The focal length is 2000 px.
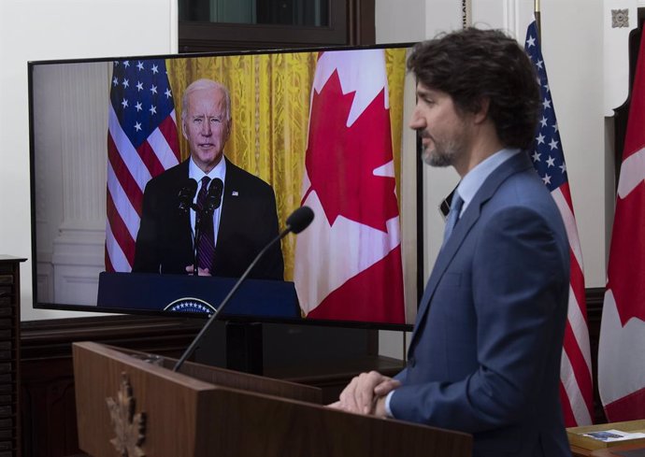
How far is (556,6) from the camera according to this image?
1032 centimetres

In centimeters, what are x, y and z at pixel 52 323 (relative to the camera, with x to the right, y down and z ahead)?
(-115, 41, 858)

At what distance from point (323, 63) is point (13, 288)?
4.72ft

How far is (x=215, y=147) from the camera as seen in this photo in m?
7.58

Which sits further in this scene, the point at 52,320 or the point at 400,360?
the point at 400,360

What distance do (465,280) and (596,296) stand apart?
687cm

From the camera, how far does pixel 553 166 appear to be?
353 inches

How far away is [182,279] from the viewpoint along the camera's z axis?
25.0 ft

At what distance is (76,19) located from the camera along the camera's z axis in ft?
28.4

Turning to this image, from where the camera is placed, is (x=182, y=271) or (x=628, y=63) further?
(x=628, y=63)

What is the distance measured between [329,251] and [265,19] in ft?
10.3

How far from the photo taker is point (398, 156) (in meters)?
7.07

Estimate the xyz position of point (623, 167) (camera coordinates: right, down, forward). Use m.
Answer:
(1.38, -0.28, 9.23)

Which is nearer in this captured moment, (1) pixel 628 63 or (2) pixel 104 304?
(2) pixel 104 304

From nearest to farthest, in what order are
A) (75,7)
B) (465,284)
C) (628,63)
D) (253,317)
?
(465,284) → (253,317) → (75,7) → (628,63)

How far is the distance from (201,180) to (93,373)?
368cm

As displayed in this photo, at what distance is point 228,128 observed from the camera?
7.57 m

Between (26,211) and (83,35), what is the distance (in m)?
0.81

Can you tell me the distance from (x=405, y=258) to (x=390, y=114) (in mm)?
518

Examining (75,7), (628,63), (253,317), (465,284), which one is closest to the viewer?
(465,284)

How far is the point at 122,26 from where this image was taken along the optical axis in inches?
347

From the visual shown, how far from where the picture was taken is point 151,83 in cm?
773

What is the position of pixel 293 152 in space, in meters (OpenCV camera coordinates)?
(-0.11, -0.28, 7.38)
